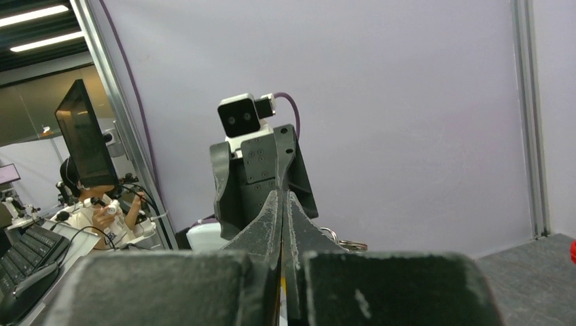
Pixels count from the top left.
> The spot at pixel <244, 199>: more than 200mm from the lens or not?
yep
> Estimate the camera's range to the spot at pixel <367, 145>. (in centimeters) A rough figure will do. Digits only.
78
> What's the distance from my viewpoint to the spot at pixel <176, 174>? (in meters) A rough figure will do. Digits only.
0.75
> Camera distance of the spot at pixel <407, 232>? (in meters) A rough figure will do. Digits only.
0.83
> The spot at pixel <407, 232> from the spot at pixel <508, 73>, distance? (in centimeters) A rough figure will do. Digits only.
51
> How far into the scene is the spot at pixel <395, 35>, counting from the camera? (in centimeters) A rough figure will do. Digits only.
73
